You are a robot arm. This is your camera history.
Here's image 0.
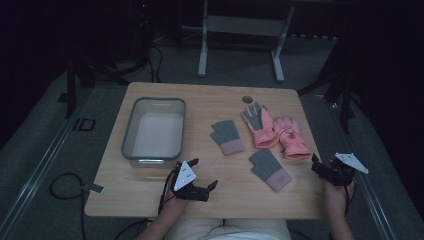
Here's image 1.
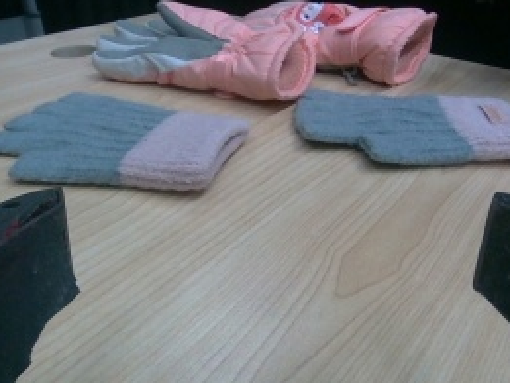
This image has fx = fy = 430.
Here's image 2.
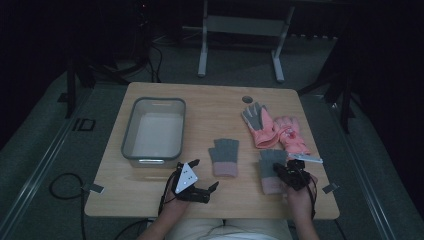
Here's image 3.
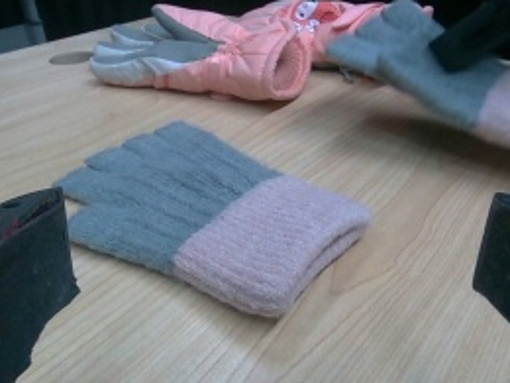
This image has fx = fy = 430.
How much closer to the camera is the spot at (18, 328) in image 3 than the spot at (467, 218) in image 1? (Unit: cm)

14.9 centimeters

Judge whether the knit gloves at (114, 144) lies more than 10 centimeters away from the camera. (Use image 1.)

Yep

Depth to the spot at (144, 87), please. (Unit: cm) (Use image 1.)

Approximately 36.3 centimeters

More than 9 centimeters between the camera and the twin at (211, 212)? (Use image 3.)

Yep

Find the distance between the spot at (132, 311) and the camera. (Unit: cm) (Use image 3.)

Approximately 16.6 centimeters

